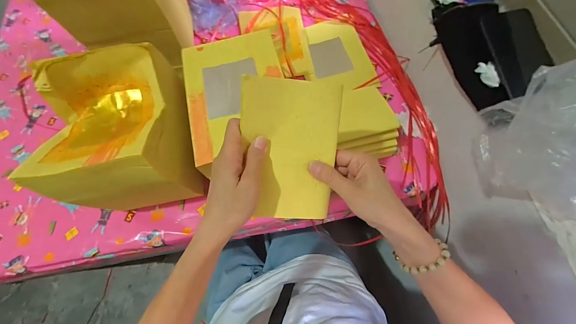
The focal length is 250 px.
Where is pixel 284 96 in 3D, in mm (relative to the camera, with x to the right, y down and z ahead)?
(-4, -72, 270)

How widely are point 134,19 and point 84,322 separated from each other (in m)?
1.26

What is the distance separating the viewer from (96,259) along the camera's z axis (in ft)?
1.52

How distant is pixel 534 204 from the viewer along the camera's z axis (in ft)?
1.07

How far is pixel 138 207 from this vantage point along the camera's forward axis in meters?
0.47

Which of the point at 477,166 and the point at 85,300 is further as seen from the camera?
the point at 85,300

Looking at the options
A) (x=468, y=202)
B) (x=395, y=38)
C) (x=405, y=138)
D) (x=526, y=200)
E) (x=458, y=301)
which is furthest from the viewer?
(x=395, y=38)

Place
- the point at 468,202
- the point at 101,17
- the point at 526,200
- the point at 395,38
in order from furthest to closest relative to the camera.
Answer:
the point at 395,38 → the point at 468,202 → the point at 101,17 → the point at 526,200

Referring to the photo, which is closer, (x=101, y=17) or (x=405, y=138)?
(x=101, y=17)

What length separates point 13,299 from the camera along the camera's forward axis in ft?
3.54

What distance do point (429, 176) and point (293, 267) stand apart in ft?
1.16

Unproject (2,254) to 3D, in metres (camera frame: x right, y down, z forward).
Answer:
(-0.522, 0.168, 0.449)

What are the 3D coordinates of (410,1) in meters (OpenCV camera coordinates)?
(0.256, -0.337, 0.515)

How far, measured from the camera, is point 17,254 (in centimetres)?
45.0

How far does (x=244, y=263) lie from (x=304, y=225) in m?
0.23

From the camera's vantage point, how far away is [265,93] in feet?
0.87

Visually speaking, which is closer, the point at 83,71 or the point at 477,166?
the point at 83,71

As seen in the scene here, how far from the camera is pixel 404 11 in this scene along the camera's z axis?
21.16 inches

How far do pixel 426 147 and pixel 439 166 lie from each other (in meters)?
0.05

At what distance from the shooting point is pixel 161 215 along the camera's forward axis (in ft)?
1.54

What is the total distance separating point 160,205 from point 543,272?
61.7 centimetres

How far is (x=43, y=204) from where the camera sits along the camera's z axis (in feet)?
1.56

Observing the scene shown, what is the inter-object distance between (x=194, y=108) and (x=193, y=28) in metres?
0.37
